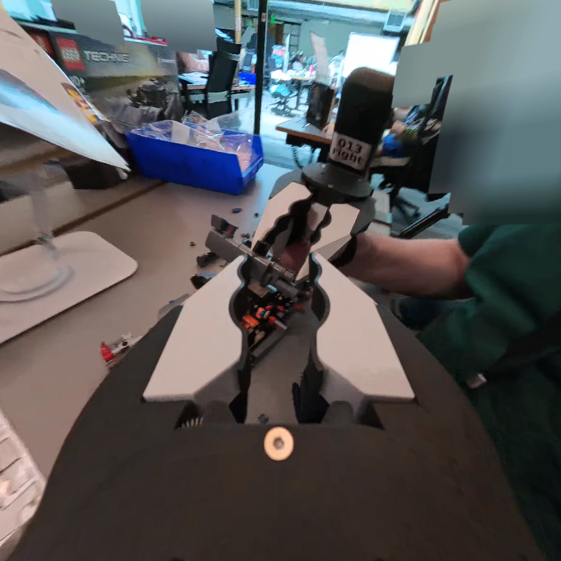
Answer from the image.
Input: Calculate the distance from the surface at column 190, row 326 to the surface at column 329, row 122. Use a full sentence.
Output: Between the surface at column 190, row 326 and the surface at column 329, row 122, the distance is 202.4 cm.
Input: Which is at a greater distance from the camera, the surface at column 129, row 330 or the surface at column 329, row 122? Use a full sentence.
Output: Seen from the camera, of the surface at column 129, row 330 and the surface at column 329, row 122 the further one is the surface at column 329, row 122.
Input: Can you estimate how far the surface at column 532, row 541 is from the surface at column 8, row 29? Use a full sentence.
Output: A straight line from the surface at column 8, row 29 to the surface at column 532, row 541 would be 60.0 cm long.
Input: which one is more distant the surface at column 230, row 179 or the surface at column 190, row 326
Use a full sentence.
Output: Measured from the camera, the farther of the surface at column 230, row 179 and the surface at column 190, row 326 is the surface at column 230, row 179.
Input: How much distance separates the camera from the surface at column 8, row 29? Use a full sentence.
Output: The distance from the camera to the surface at column 8, row 29 is 30.3 cm.
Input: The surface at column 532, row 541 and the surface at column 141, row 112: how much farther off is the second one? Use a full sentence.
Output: The extra depth of the surface at column 141, row 112 over the surface at column 532, row 541 is 55.5 cm.
